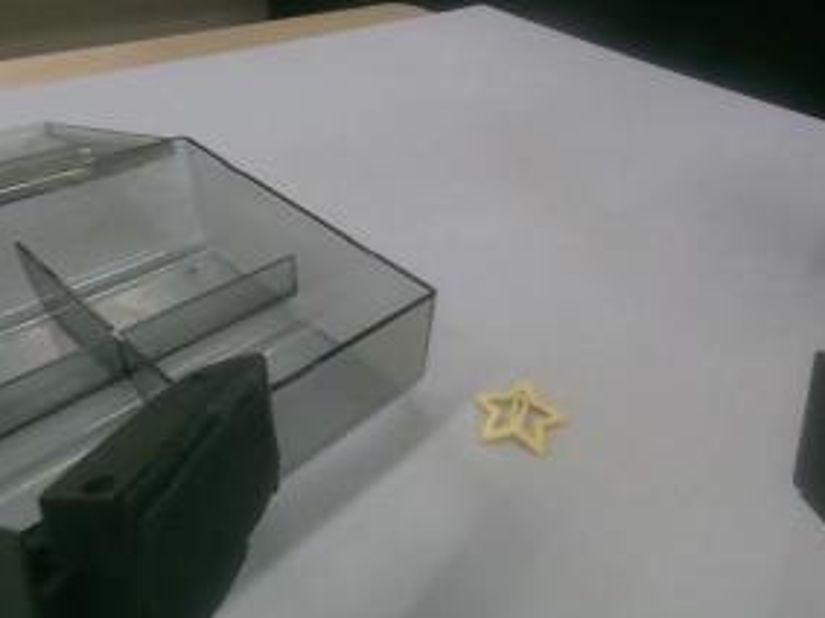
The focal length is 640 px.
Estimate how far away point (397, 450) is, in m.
0.190
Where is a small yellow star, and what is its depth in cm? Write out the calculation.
Pixel: (520, 418)
Opposite edges: (477, 404), (555, 425)
Apparent size = sqrt((555 - 477)^2 + (425 - 404)^2) = 81 px
Real size: about 2.6 cm
Depth = focal length * real size / apparent size = 640 * 2.6 / 81 = 20.5 cm
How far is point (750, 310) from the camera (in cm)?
27.0
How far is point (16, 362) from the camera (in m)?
0.190
